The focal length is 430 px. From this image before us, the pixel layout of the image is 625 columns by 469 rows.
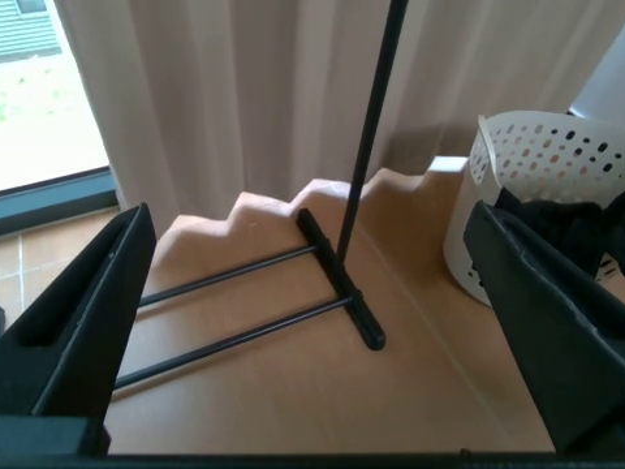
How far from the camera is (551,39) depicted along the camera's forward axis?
1130 millimetres

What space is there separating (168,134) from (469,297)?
782 mm

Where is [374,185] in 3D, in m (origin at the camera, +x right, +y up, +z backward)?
(0.179, 0.144, -1.269)

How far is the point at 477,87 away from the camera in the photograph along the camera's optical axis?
3.745 feet

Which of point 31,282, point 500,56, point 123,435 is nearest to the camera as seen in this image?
point 123,435

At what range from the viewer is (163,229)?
1.01 meters

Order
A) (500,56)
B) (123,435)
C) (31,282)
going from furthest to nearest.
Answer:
(500,56) → (31,282) → (123,435)

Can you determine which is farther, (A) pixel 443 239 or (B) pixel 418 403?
(A) pixel 443 239

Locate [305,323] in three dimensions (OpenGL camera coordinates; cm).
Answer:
(-1.8, -19.9, -95.2)

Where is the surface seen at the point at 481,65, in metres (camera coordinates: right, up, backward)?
(0.417, 0.420, -1.085)

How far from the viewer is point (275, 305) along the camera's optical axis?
0.98 m

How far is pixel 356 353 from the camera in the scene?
0.92 metres

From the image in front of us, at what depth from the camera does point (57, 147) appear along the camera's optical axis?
100.6 cm

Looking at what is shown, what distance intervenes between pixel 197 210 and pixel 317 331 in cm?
41.5

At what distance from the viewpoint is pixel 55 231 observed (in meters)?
1.04

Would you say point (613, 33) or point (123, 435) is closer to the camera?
point (123, 435)

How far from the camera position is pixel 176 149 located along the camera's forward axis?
899 millimetres

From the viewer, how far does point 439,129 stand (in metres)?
1.17

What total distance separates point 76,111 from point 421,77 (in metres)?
0.83

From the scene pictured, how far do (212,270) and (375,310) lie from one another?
398 mm

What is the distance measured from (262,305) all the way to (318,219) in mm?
307

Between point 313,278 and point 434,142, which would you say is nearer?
point 313,278

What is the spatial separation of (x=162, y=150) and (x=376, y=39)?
514 millimetres
